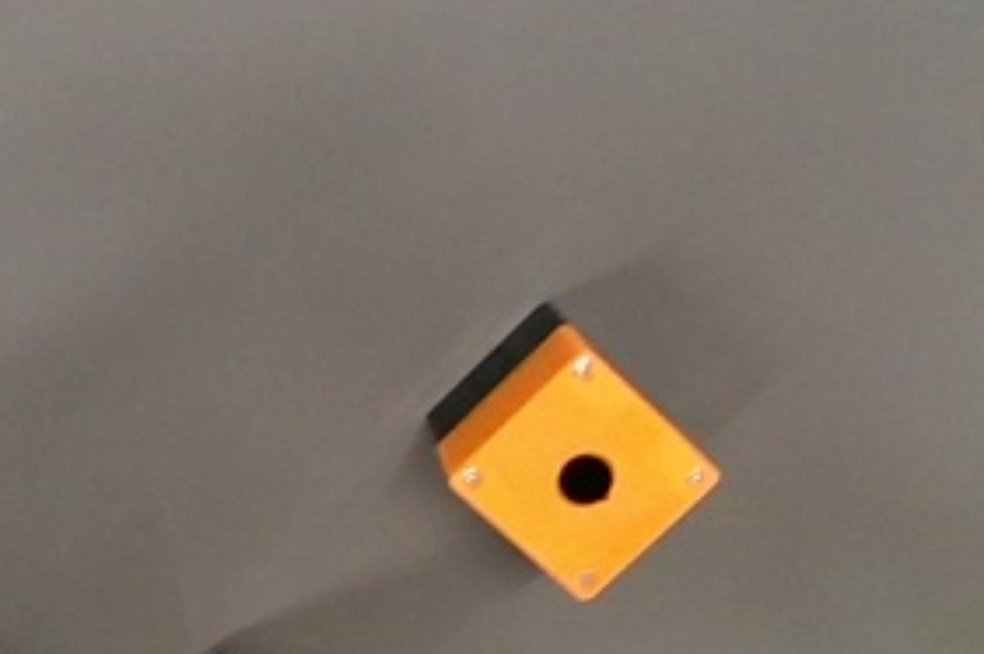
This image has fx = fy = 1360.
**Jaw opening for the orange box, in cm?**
Probably around 9.5 cm.

